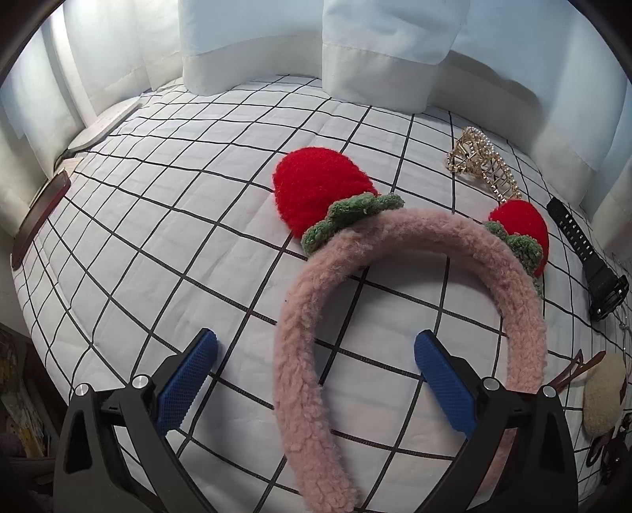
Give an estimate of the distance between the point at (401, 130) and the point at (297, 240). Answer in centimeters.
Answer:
approx. 16.0 cm
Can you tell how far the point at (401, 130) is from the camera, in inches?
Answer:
approx. 7.9 in
